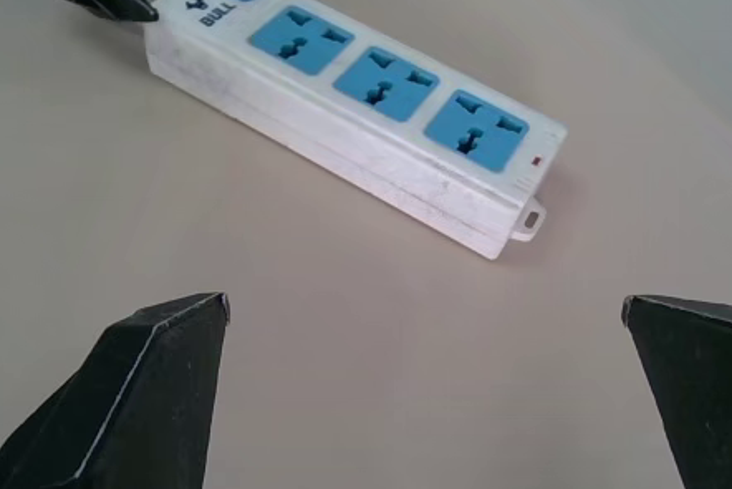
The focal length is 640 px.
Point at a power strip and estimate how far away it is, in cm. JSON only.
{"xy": [368, 106], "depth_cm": 24.3}
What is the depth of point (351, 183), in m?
0.27
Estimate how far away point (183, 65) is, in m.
0.26
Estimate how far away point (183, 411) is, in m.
0.08
